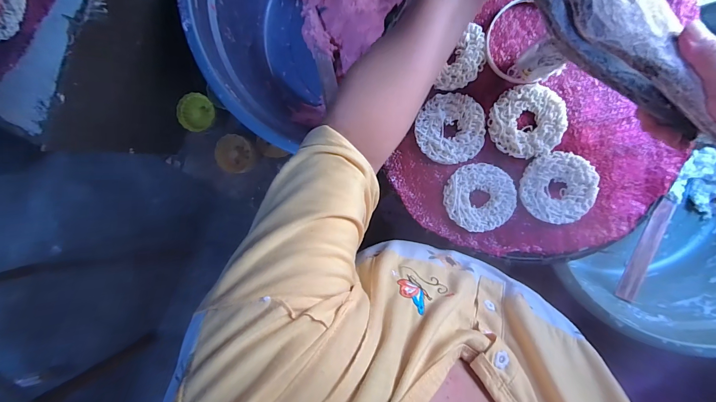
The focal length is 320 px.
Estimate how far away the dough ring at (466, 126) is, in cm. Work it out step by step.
Edges: (449, 92), (449, 164)
Physical span ~ 8.3 cm
Apparent span = 164 - 92 = 72 px
Distance from the camera = focal length * physical span / apparent span = 320 * 8.3 / 72 = 36.9 cm
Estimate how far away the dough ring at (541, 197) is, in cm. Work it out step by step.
Edges: (519, 188), (599, 188)
Physical span ~ 9.1 cm
Apparent span = 599 - 519 = 80 px
Distance from the camera = focal length * physical span / apparent span = 320 * 9.1 / 80 = 36.4 cm
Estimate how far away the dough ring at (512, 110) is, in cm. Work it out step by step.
Edges: (487, 122), (568, 122)
Physical span ~ 9.0 cm
Apparent span = 568 - 487 = 81 px
Distance from the camera = focal length * physical span / apparent span = 320 * 9.0 / 81 = 35.6 cm
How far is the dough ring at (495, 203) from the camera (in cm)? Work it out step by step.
Edges: (443, 198), (516, 198)
Physical span ~ 8.6 cm
Apparent span = 516 - 443 = 73 px
Distance from the camera = focal length * physical span / apparent span = 320 * 8.6 / 73 = 37.7 cm
